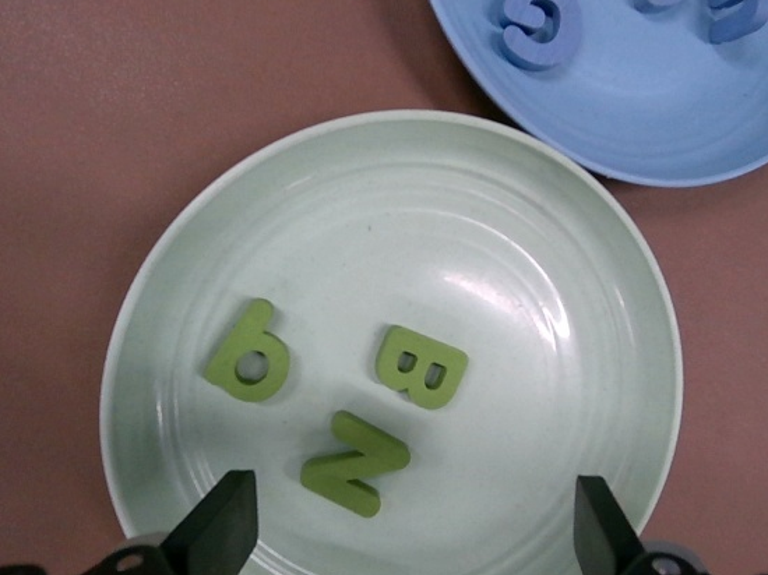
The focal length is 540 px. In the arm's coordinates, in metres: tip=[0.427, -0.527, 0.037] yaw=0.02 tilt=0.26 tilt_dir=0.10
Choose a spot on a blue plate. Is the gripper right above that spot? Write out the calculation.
Blue plate: pixel (652, 105)
Going straight down, the gripper lands at: (400, 463)
Offset right in the image ≈ 0.107 m
Offset up in the image ≈ 0.134 m
Image right, in the arm's axes = (cos(yaw), sin(yaw)) = (cos(0.02), sin(0.02)) = (1.000, 0.020)
Image up, in the arm's axes = (-sin(yaw), cos(yaw)) = (-0.020, 1.000)
Move = offset right × image right + offset up × image up = 0.107 × (1.000, 0.020) + 0.134 × (-0.020, 1.000) = (0.104, 0.136) m
Goal = tip + move = (0.427, -0.527) + (0.104, 0.136) = (0.531, -0.391) m
Length of the move = √(0.104² + 0.136²) = 0.171 m
Lined up (within 0.02 m)? 0.171 ≥ 0.02, so no
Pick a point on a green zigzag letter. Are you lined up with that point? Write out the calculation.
Green zigzag letter: pixel (333, 478)
Going straight down, the gripper lands at: (400, 463)
Offset right in the image ≈ -0.024 m
Offset up in the image ≈ -0.004 m
Image right, in the arm's axes = (cos(yaw), sin(yaw)) = (cos(0.02), sin(0.02)) = (1.000, 0.020)
Image up, in the arm's axes = (-sin(yaw), cos(yaw)) = (-0.020, 1.000)
Move = offset right × image right + offset up × image up = -0.024 × (1.000, 0.020) + (-0.004) × (-0.020, 1.000) = (-0.024, -0.004) m
Goal = tip + move = (0.427, -0.527) + (-0.024, -0.004) = (0.403, -0.531) m
Length of the move = √((-0.024)² + (-0.004)²) = 0.024 m
Lined up (within 0.02 m)? 0.024 ≥ 0.02, so no
